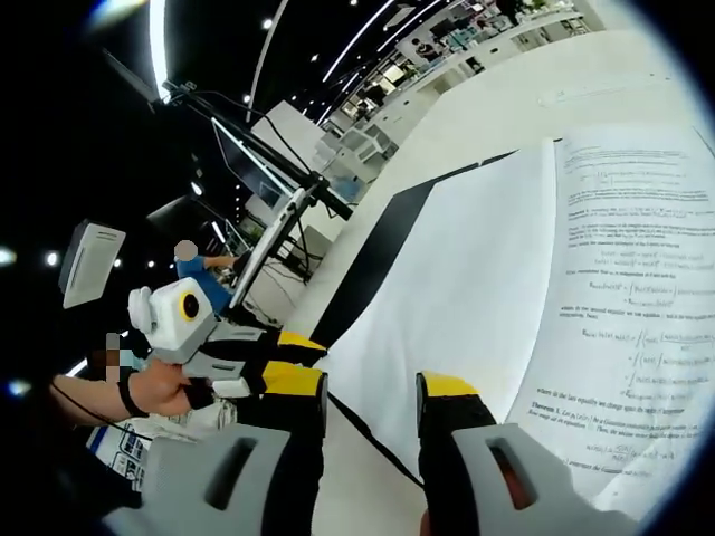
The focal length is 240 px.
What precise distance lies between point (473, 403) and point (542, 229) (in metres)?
0.125

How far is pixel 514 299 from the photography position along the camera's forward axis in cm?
12.3

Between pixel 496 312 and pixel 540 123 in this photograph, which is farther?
pixel 540 123

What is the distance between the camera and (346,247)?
43.7cm

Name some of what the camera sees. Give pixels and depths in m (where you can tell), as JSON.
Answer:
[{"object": "printed page", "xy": [637, 303]}, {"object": "blank page", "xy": [447, 289], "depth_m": 0.179}]

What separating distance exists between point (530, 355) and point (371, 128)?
10.674 ft

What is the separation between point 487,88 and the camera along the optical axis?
40.1 centimetres

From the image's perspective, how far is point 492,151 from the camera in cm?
24.4

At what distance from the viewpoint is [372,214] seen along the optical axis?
1.421ft

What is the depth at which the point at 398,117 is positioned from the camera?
7.169 ft

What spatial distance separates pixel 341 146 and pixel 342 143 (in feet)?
0.380

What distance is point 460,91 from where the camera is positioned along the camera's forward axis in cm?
56.7

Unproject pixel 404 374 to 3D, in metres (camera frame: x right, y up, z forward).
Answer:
(0.028, -0.073, 0.159)

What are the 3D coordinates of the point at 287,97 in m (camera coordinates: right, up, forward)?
(-1.760, 3.922, 3.982)

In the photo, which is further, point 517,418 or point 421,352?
point 421,352

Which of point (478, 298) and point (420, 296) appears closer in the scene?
point (478, 298)

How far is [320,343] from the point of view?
0.298m

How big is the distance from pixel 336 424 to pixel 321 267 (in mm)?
346
